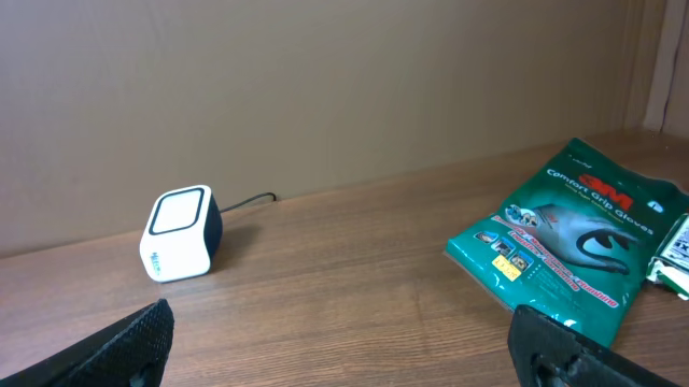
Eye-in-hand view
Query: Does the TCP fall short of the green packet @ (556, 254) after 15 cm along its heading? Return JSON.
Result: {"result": true}
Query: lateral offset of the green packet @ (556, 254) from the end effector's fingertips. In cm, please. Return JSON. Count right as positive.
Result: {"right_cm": 19.2}
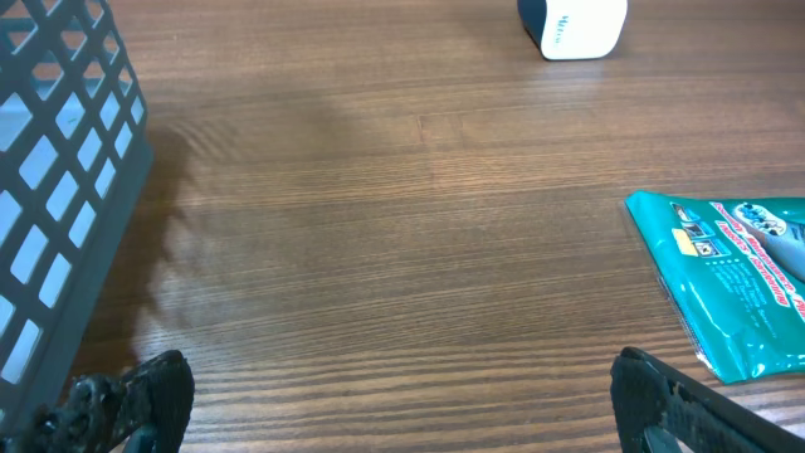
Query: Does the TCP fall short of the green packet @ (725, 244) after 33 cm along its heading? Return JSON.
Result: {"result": false}
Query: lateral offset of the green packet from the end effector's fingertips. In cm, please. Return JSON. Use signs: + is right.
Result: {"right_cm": 21.7}
